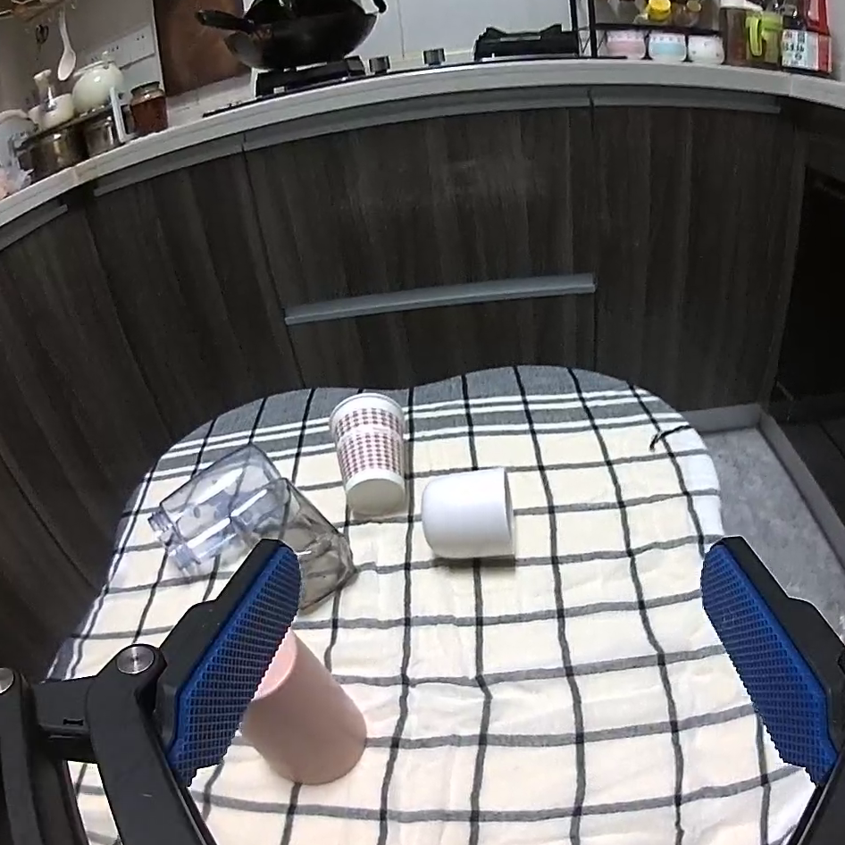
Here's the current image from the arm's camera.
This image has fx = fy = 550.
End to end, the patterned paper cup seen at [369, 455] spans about 117 mm.
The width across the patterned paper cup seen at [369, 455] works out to 60 mm.
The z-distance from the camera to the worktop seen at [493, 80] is 771 mm.
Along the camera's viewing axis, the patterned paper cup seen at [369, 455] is 457 mm out.
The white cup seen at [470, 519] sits 393 mm from the camera.
